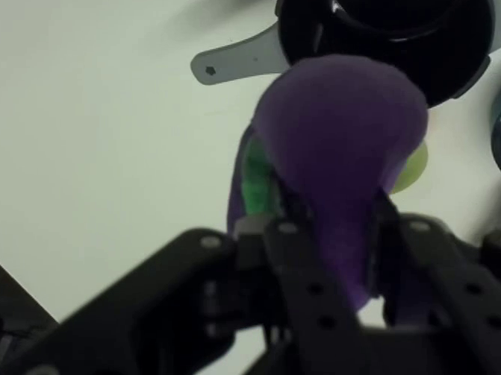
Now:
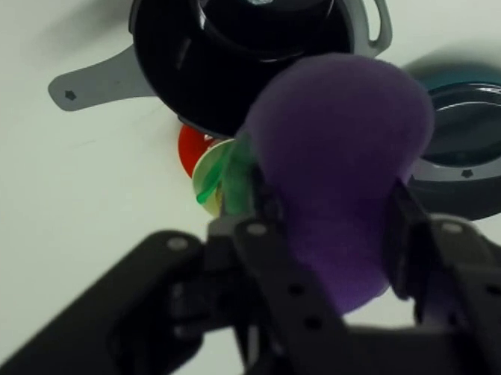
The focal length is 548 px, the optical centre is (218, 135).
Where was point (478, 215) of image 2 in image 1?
out of view
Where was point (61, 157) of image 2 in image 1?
[185, 126]
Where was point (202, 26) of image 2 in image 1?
[334, 9]
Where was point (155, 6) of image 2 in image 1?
out of view
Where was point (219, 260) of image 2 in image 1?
on the gripper
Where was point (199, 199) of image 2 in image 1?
hidden
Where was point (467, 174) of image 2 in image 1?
out of view
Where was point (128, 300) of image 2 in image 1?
on the gripper
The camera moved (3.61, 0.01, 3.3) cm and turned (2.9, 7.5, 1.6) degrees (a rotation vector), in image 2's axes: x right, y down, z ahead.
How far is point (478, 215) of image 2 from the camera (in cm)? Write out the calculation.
Match in image 1: out of view, so can't triangulate
Depth ≈ 36.4 cm
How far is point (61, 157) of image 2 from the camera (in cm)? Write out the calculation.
Match in image 1: (185, 126)
Lens distortion: small
Corrected for the turn = (185, 126) rotated by (-2.9, -7.5, -1.6) degrees = (112, 156)
Shift in x = 112 − 61 = 51 px
Pixels from centre = 112 − 218 = -106 px
Depth = (focal length × move right − pixels from centre × move ahead) ÷ shift = (548 × 3.61 − (-106) × 3.3) ÷ 51 = (1978.28 − (-349.8)) ÷ 51 = 2328.08 ÷ 51 = 45.6 cm
